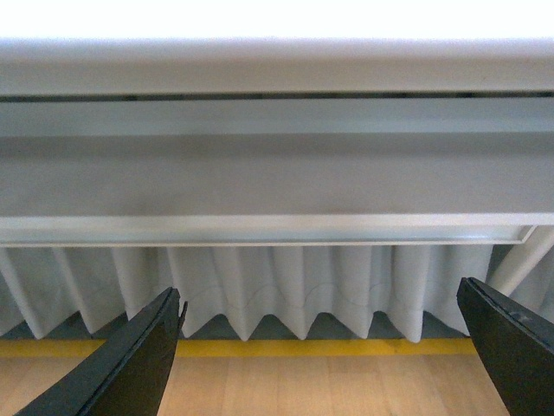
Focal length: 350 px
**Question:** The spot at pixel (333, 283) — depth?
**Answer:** Approximately 0.806 m

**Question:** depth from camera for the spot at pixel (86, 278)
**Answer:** Approximately 0.768 m

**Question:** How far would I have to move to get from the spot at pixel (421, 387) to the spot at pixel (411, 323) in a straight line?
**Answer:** Approximately 0.129 m

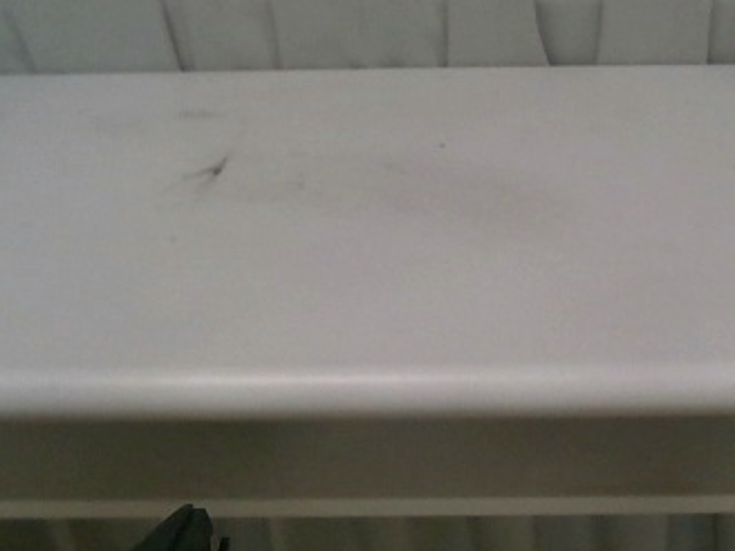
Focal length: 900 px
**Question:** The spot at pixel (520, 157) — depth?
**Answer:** Approximately 0.559 m

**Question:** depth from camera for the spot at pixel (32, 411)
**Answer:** Approximately 0.404 m

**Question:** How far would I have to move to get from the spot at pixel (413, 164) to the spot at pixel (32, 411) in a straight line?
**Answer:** Approximately 0.268 m

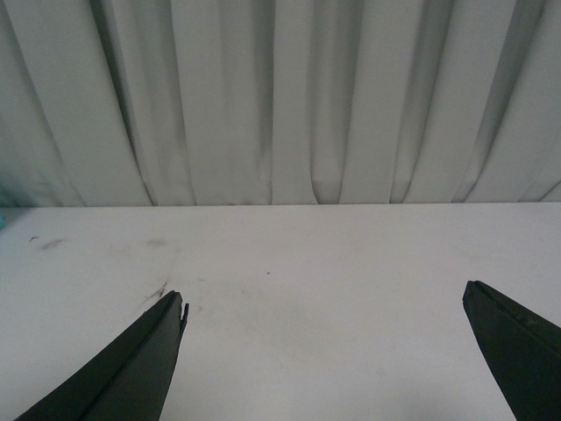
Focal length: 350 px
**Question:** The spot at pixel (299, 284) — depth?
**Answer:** Approximately 0.490 m

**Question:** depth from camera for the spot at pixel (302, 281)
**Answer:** Approximately 0.495 m

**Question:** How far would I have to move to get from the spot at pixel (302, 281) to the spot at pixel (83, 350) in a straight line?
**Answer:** Approximately 0.283 m

